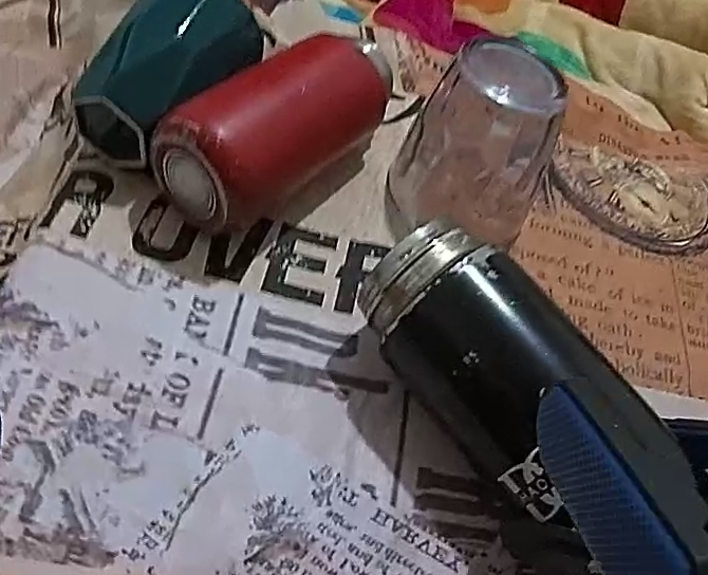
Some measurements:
Checking the point at (x=476, y=351) against the point at (x=536, y=177), the one with less depth is the point at (x=476, y=351).
The point at (x=290, y=52) is at a depth of 29.3 centimeters.
Taking depth into account, the point at (x=175, y=319) and the point at (x=140, y=10) are 15.2 centimeters apart.
The range from the camera to the point at (x=140, y=10) is 28.2 centimeters.
The point at (x=424, y=140) and the point at (x=290, y=52) are 7.6 centimeters apart.
The camera sees the point at (x=80, y=228) at a depth of 27.5 centimeters.
Along the camera's viewing axis, the point at (x=175, y=319) is 26.1 centimeters out.
